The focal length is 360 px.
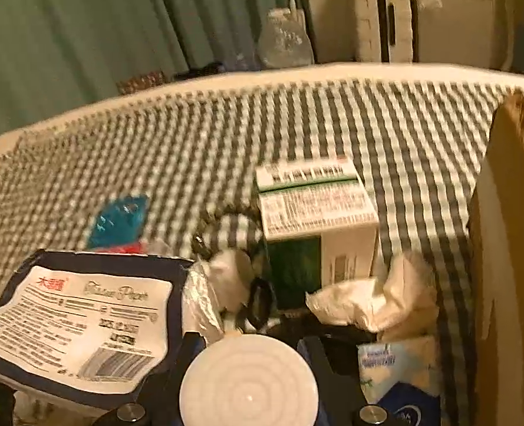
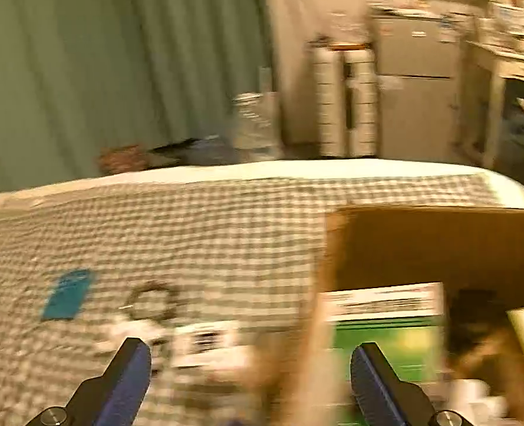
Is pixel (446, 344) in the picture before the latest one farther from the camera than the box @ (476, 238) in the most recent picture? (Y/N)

N.

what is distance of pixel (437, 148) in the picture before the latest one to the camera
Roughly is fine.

Roughly 388 mm.

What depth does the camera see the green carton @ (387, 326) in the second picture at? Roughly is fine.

Roughly 244 mm.

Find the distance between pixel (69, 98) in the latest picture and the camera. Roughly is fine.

Roughly 1525 mm.

